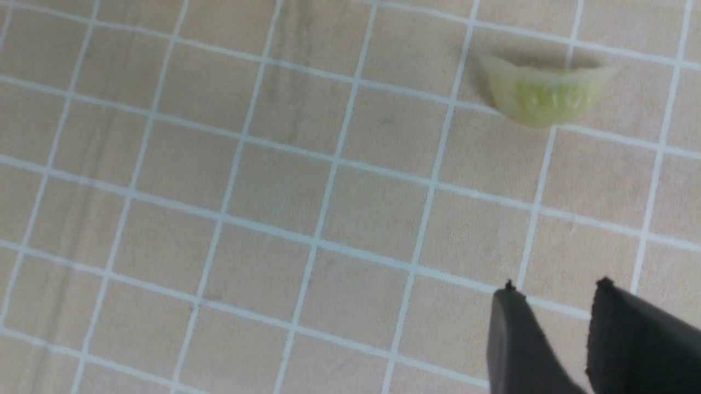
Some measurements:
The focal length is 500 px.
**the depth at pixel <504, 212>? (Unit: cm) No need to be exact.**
Somewhere near 24cm.

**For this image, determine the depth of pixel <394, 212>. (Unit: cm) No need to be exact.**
Approximately 24cm.

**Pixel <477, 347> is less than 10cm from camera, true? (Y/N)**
N

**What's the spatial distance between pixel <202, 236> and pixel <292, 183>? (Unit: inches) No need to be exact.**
approx 2in

